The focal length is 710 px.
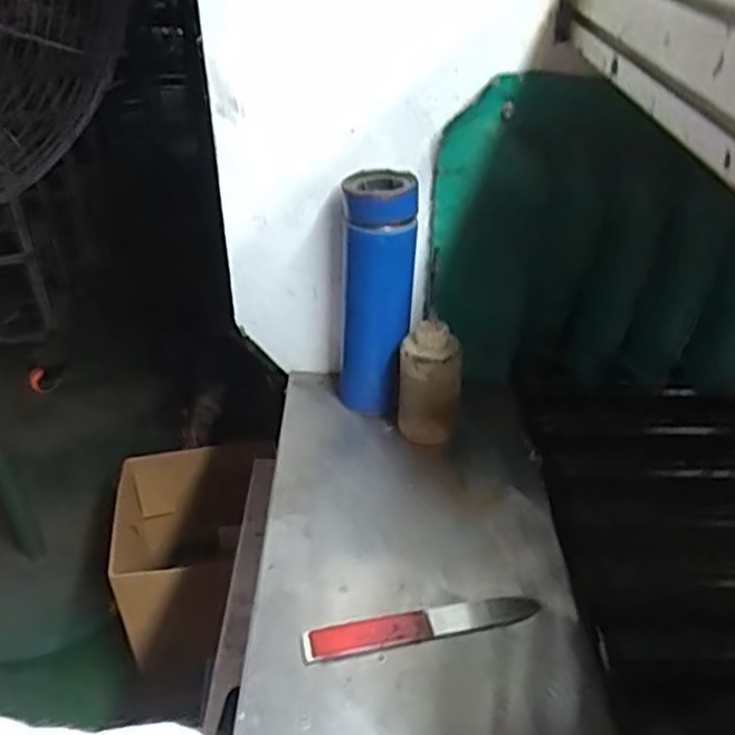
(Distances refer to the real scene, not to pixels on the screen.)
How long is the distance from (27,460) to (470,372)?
1.266 m

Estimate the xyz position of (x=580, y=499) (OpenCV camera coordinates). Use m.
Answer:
(0.192, 0.119, 0.643)

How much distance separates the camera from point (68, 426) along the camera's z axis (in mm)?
1788

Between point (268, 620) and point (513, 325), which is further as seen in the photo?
point (513, 325)

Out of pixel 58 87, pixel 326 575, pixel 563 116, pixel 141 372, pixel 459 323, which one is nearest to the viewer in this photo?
pixel 326 575

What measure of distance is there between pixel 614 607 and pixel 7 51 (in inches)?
33.79

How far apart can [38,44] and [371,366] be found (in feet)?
1.789

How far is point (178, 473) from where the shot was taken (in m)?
1.200

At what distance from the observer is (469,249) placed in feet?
2.124

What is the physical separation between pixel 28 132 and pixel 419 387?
698mm

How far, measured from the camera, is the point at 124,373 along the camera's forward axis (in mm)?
1951

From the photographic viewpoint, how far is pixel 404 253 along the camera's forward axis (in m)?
0.627

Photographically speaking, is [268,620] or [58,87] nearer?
[268,620]

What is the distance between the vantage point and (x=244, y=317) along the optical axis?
0.714 metres

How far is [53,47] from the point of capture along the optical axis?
0.825 m

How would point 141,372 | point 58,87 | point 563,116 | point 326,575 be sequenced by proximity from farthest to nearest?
point 141,372, point 58,87, point 563,116, point 326,575

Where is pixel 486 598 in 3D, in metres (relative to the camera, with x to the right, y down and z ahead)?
(0.085, 0.165, 0.511)

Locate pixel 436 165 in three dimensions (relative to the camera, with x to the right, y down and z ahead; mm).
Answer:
(59, -175, 618)

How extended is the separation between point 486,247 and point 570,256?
0.248 ft

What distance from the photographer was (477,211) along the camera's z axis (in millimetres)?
639

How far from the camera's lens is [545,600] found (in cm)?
50.7

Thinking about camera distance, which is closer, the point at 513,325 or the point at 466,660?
the point at 466,660

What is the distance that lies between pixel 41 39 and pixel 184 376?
1175 mm
